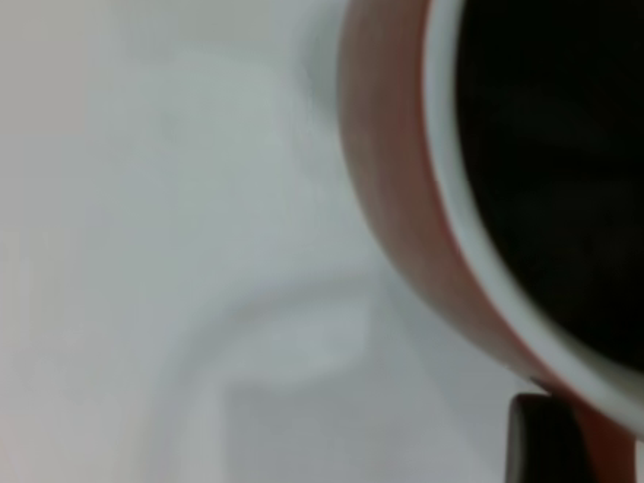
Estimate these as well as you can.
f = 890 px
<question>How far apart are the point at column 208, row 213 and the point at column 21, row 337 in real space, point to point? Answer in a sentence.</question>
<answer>distance from the point at column 208, row 213 to the point at column 21, row 337 is roughly 4.8 centimeters</answer>
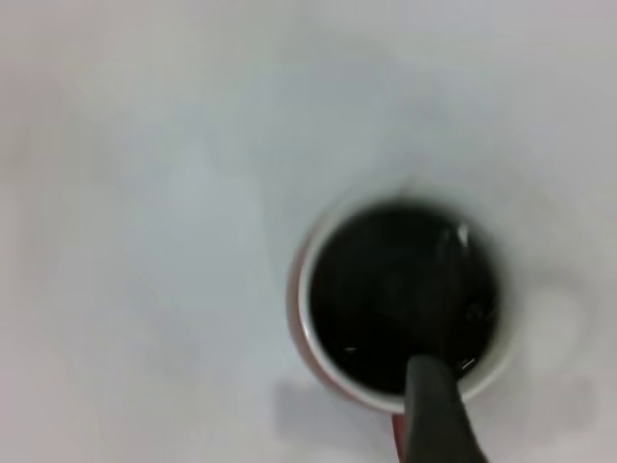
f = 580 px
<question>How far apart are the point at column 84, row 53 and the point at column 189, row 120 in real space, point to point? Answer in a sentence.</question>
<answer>distance from the point at column 84, row 53 to the point at column 189, row 120 is roughly 6.7 centimeters</answer>
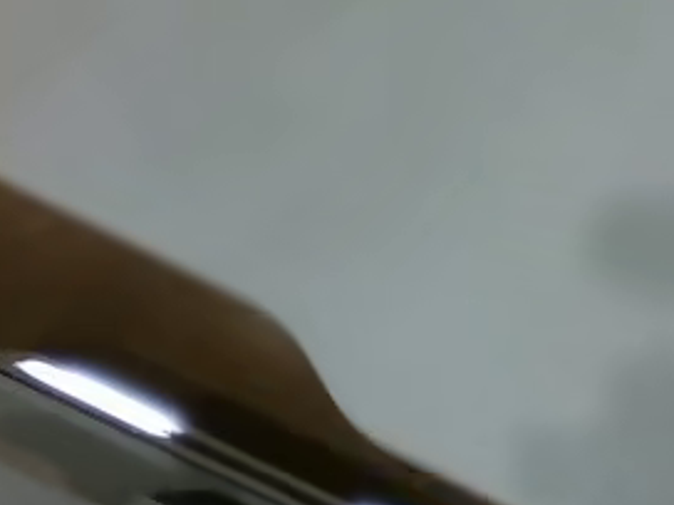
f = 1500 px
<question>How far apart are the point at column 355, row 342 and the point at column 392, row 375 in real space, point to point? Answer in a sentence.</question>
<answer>distance from the point at column 355, row 342 to the point at column 392, row 375 is roughly 1.7 centimeters</answer>
